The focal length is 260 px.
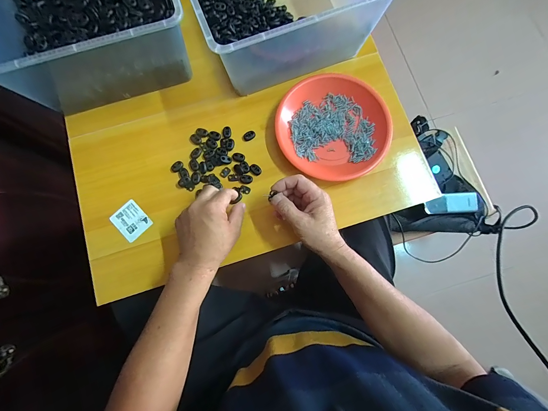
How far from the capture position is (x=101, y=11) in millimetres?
419

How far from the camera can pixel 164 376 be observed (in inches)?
11.96

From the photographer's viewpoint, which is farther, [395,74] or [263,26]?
[395,74]

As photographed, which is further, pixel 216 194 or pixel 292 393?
pixel 216 194

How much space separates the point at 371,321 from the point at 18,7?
2.625ft

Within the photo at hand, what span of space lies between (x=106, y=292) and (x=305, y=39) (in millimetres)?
516

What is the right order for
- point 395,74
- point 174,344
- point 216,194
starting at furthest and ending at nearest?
point 395,74 > point 216,194 > point 174,344

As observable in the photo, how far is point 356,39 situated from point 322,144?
18.3 centimetres

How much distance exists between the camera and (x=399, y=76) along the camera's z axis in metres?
1.18

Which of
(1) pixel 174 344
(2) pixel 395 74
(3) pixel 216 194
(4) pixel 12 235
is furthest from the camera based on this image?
(2) pixel 395 74

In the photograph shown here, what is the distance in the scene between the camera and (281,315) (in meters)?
0.47

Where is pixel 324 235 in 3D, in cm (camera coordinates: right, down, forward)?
(7.1, 4.3, 37.4)

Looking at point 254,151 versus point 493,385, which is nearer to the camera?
point 493,385

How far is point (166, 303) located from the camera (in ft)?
1.11

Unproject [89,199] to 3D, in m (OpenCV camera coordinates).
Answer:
(-0.315, -0.010, 0.452)

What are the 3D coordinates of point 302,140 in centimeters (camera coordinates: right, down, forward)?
(4.9, -11.5, 46.5)

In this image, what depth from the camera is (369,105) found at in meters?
0.47

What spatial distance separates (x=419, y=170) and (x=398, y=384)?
1.067 ft

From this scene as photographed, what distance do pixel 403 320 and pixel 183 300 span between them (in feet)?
0.97

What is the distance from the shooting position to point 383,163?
1.540ft

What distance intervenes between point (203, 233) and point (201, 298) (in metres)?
0.09

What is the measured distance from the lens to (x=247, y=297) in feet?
1.83

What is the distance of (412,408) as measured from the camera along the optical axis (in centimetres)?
24.8
